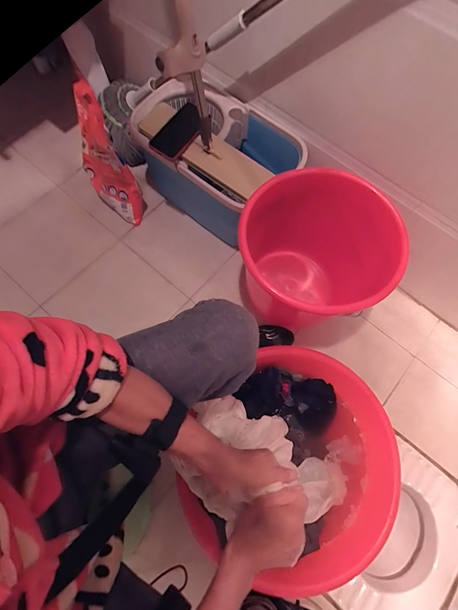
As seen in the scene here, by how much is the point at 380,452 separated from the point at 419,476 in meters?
0.206

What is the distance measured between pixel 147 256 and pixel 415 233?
0.777 meters

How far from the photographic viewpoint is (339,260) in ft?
3.061

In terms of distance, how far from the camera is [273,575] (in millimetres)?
603

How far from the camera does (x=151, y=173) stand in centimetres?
113.8

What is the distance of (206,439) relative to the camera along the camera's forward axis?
38.7 cm

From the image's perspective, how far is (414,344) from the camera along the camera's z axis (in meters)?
0.925

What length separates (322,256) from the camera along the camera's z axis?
3.042 feet

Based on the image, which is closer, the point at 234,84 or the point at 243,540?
the point at 243,540

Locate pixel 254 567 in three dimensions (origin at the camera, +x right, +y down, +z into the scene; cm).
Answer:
(3.1, 31.1, 36.5)

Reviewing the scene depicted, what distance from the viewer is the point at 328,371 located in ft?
2.533

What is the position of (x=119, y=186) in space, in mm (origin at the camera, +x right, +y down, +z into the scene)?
(-326, -352, 914)

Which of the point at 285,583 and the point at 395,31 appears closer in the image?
the point at 395,31

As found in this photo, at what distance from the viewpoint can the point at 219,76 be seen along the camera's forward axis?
791mm

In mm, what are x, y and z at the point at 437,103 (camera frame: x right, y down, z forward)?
(391, -378, 576)

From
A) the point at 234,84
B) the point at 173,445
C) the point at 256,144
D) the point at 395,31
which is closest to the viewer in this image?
the point at 173,445

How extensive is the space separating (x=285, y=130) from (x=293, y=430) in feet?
2.719

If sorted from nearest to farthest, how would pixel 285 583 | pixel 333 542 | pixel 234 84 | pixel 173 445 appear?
1. pixel 173 445
2. pixel 285 583
3. pixel 333 542
4. pixel 234 84

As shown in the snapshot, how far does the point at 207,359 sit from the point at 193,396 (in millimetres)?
62

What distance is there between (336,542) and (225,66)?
1133mm

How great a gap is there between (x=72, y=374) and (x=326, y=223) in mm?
738

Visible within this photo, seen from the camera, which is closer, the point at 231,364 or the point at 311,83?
the point at 231,364

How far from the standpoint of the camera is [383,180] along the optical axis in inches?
30.30
